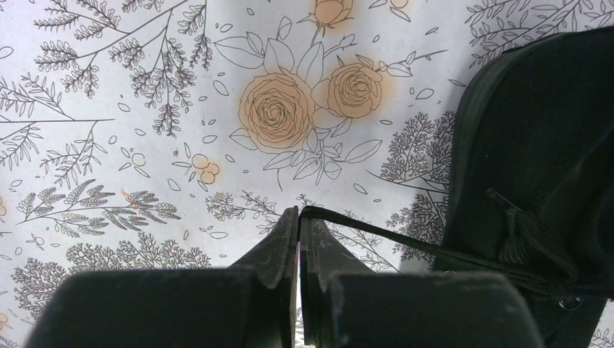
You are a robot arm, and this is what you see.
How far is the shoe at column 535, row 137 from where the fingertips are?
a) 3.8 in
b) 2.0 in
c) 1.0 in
a

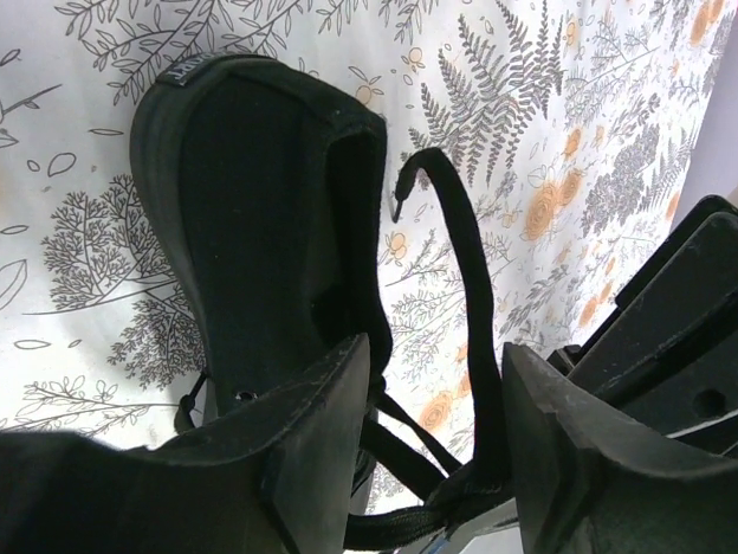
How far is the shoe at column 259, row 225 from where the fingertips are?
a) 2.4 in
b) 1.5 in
a

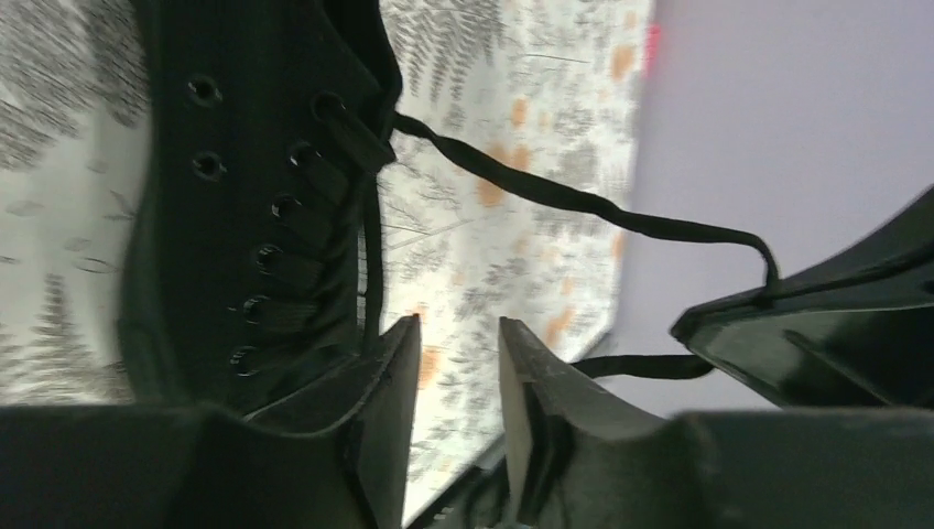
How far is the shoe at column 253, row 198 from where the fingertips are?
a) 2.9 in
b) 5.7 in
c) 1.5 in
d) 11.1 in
a

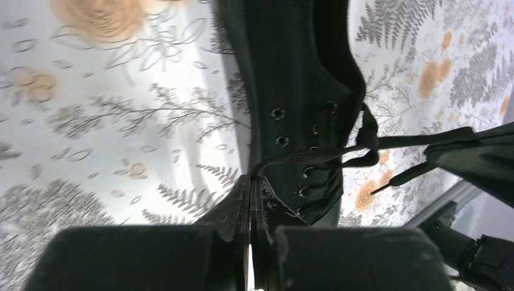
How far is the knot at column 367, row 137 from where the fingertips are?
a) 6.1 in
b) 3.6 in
b

